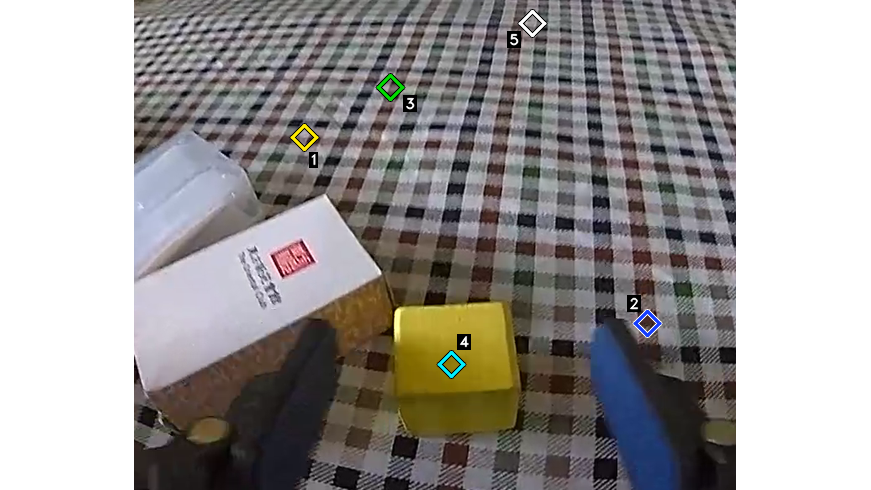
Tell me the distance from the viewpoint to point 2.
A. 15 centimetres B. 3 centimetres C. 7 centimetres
A.
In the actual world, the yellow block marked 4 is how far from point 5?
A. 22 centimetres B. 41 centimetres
A.
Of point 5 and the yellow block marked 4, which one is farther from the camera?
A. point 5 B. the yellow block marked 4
A.
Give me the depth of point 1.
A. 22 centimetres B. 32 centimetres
A.
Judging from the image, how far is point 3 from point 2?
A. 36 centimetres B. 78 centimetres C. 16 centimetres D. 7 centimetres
C.
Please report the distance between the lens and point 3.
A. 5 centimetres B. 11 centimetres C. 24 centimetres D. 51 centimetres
C.
